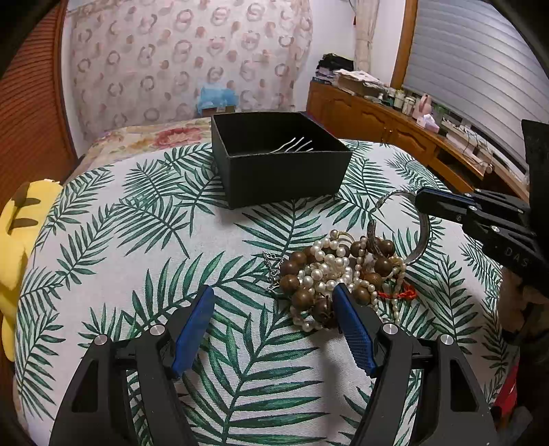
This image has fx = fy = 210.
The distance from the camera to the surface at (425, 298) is 6in.
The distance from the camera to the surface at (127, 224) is 7in.
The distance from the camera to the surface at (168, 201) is 8in.
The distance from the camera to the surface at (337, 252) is 6in.
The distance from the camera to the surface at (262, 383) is 4in.
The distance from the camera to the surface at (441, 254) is 8in.
